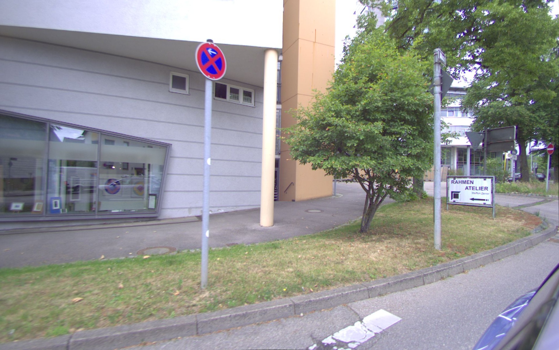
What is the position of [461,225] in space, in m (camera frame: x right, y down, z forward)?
(4.37, 1.23, 6.81)

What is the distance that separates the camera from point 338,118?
519 centimetres

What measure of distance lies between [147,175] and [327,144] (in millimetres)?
6443

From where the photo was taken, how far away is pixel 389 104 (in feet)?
17.9

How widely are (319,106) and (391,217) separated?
4305 mm

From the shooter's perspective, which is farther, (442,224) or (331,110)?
(442,224)

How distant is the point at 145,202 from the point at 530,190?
67.5 ft

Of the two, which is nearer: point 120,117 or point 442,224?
point 442,224

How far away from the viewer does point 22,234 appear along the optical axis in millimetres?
7410

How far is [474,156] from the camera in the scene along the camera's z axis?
61.4 metres

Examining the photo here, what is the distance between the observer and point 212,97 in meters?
3.43

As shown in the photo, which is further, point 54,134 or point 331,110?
point 54,134

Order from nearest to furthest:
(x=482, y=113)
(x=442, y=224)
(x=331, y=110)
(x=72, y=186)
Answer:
1. (x=331, y=110)
2. (x=442, y=224)
3. (x=72, y=186)
4. (x=482, y=113)

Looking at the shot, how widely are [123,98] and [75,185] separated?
4165 millimetres

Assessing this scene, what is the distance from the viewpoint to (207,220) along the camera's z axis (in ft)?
30.6

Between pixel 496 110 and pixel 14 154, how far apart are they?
23678mm

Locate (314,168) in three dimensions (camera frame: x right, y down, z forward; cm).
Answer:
(82, -7, 620)

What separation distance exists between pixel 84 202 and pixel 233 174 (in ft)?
19.6

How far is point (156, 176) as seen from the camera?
32.4 ft

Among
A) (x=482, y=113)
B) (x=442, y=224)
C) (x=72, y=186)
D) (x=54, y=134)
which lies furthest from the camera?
(x=482, y=113)

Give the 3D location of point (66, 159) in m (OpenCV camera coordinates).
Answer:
(-6.52, -0.36, 9.02)

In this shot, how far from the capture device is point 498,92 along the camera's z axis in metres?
22.7

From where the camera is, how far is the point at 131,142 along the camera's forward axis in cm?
955
